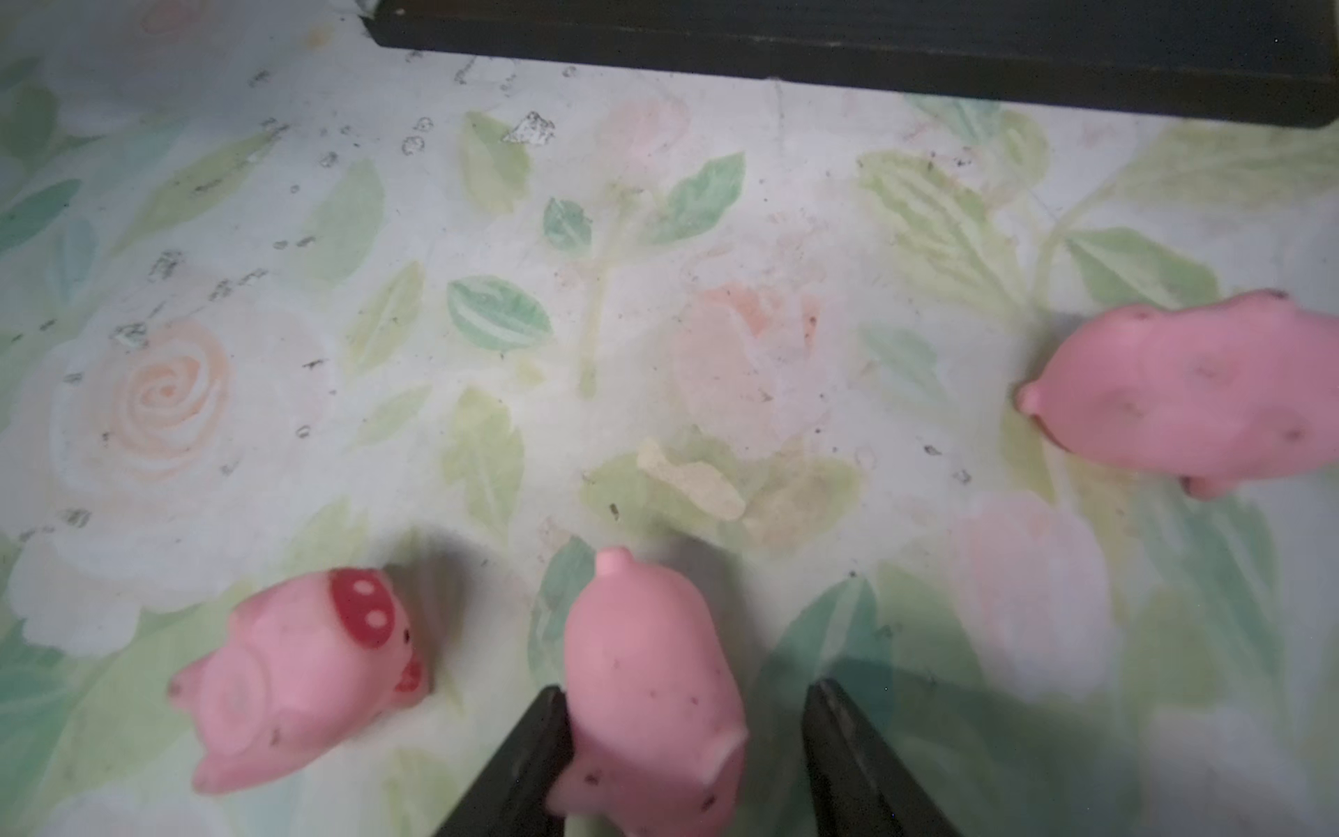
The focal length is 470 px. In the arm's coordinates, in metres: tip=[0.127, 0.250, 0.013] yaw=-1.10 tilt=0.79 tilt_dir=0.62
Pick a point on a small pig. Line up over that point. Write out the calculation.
Small pig: at (653, 771)
Where the gripper would land: (677, 701)
Offset right in the picture ~ -0.001 m
Offset up in the picture ~ -0.006 m
Picture right, in the arm's axes = (cos(yaw), sin(yaw)) = (cos(-1.10), sin(-1.10)) = (0.454, -0.891)
Picture up, in the arm's axes = (-sin(yaw), cos(yaw)) = (0.891, 0.454)
Move = offset right * picture right + offset up * picture up = -0.001 * (0.454, -0.891) + (-0.006) * (0.891, 0.454) = (-0.006, -0.002) m
Goal = tip + move = (0.127, 0.250) + (-0.006, -0.002) = (0.121, 0.248) m
Distance to move = sqrt((-0.006)**2 + (-0.002)**2) = 0.006 m
Already lined up (within 0.02 m)? 0.006 < 0.02, so yes
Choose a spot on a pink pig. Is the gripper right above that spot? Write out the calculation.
Pink pig: at (314, 667)
Where the gripper would land: (677, 701)
Offset right in the picture ~ -0.063 m
Offset up in the picture ~ 0.007 m
Picture right, in the arm's axes = (cos(yaw), sin(yaw)) = (cos(-1.10), sin(-1.10)) = (0.454, -0.891)
Picture up, in the arm's axes = (-sin(yaw), cos(yaw)) = (0.891, 0.454)
Move = offset right * picture right + offset up * picture up = -0.063 * (0.454, -0.891) + 0.007 * (0.891, 0.454) = (-0.022, 0.059) m
Goal = tip + move = (0.127, 0.250) + (-0.022, 0.059) = (0.105, 0.309) m
Distance to move = sqrt((-0.022)**2 + 0.059**2) = 0.063 m
Lined up (within 0.02 m)? 0.063 >= 0.02, so no
